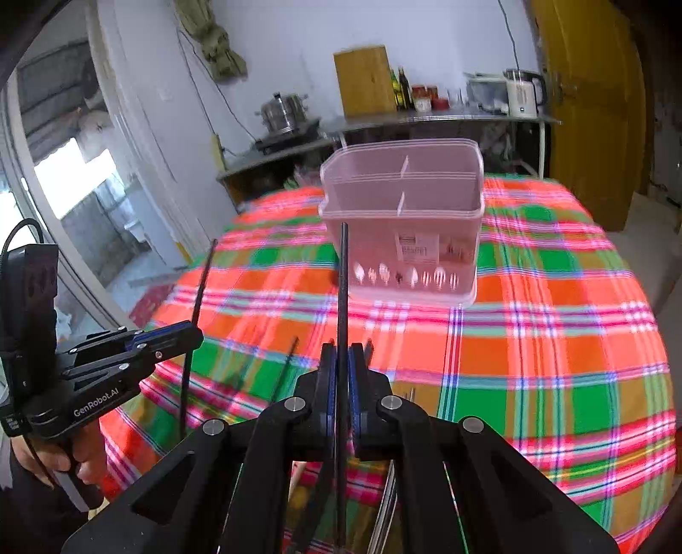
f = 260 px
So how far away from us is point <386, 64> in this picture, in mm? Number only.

1057

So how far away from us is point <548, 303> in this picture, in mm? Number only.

210

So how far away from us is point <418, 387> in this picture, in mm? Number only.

202

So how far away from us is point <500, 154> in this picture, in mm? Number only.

1186

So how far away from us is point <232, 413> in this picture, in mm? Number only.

226

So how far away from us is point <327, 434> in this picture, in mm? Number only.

66

